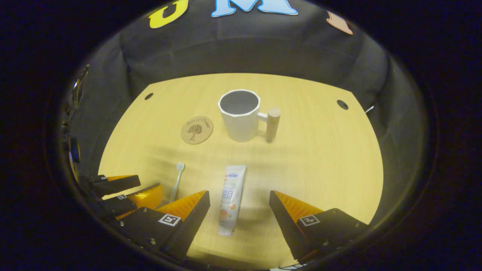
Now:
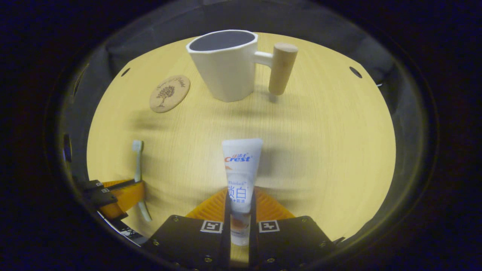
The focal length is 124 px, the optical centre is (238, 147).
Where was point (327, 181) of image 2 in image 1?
[307, 193]
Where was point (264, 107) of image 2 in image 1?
[262, 146]
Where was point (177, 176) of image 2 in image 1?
[203, 188]
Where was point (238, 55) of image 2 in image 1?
[248, 117]
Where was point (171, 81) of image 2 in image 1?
[198, 121]
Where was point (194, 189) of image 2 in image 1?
[214, 198]
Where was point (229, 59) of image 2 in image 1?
[243, 120]
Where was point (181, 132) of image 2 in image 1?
[208, 160]
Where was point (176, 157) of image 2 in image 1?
[204, 176]
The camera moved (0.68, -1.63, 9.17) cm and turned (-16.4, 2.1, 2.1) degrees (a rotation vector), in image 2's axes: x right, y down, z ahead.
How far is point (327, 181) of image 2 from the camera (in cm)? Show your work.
Match in image 1: (307, 193)
Lens distortion: too large to triangulate
Depth: about 13.4 cm
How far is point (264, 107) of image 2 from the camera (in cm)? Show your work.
Match in image 1: (262, 146)
Lens distortion: too large to triangulate
Depth: about 15.9 cm
